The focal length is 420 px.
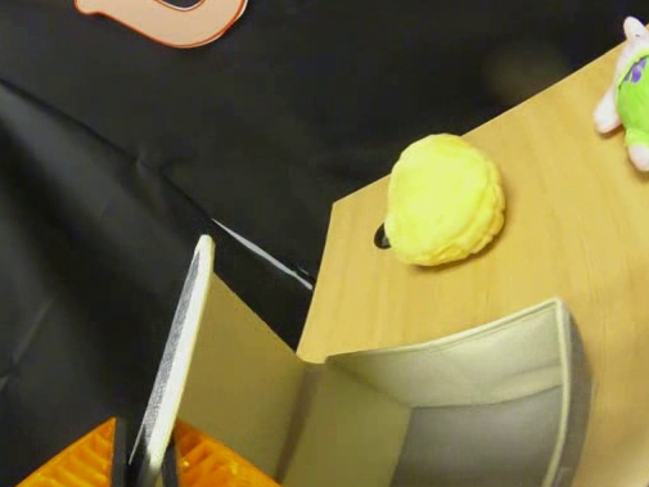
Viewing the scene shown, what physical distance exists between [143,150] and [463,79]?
0.731 meters

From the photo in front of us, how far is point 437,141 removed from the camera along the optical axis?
1.624 feet

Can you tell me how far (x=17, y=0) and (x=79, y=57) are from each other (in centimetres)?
21.6

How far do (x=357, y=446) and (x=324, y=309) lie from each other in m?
0.349

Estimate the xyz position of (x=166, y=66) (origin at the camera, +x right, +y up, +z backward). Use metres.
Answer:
(-0.277, 0.402, -0.715)

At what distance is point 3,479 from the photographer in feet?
1.792

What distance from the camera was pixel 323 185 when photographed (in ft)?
2.992

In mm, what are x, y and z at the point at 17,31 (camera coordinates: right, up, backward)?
(-615, 569, -640)

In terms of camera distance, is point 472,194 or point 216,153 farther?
point 216,153

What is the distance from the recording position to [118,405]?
0.727 meters

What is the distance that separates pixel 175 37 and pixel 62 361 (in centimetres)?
76.2

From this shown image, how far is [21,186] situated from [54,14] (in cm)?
44.8

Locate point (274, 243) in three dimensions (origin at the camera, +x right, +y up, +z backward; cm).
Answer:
(-12.8, 0.0, -107.6)

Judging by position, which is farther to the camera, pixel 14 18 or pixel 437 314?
pixel 14 18

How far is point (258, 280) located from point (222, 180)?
28.0 centimetres

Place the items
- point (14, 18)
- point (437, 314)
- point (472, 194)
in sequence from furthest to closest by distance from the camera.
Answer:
1. point (14, 18)
2. point (437, 314)
3. point (472, 194)

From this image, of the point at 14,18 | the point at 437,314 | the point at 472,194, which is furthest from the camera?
the point at 14,18

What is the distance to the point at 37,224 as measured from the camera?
2.352 feet

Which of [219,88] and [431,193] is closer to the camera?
[431,193]

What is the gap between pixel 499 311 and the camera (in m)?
0.426

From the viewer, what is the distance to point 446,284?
1.651 feet

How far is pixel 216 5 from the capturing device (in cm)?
59.0

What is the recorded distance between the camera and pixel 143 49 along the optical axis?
68.4 cm
